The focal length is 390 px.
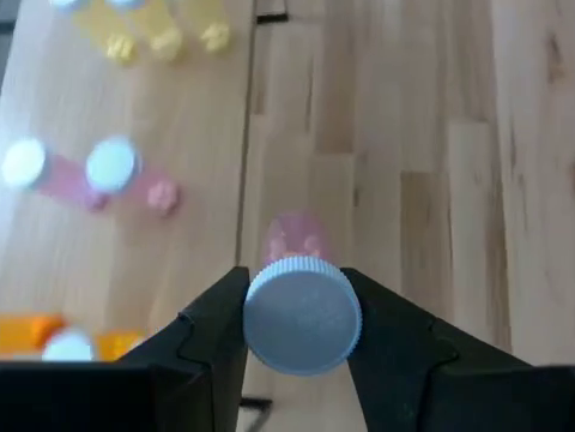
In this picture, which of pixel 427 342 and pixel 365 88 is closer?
pixel 427 342

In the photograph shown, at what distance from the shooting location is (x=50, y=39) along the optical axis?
288mm

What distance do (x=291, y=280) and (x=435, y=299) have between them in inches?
11.76

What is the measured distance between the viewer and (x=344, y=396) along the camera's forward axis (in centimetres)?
33.8

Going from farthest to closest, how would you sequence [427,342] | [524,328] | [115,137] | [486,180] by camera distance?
1. [486,180]
2. [524,328]
3. [115,137]
4. [427,342]

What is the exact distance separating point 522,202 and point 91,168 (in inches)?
13.70

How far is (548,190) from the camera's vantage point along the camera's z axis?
0.353 m

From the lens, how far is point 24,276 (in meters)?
0.246

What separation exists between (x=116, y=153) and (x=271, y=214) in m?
0.212

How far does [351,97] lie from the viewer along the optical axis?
0.399 m

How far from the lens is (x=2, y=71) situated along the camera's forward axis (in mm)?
1555

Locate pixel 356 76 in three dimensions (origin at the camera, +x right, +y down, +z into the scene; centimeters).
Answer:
(7.0, -14.3, 40.4)

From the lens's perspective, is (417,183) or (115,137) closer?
(115,137)

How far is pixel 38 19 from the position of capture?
11.56 inches

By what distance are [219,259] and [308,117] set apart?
223 mm

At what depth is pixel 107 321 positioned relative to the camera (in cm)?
23.1

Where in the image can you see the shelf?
(119, 259)

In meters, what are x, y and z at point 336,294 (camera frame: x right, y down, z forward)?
(0.010, 0.017, 0.084)
